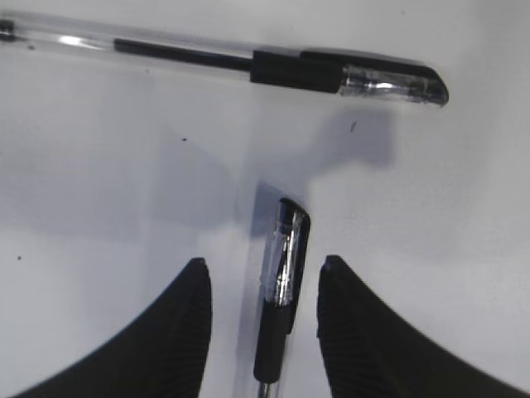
The pen @ (282, 274) lies ahead of the gripper tips, along the gripper axis, by 1.9 centimeters.
The off-center distance of the pen @ (282, 274) from the gripper centerline is 0.7 centimeters right.
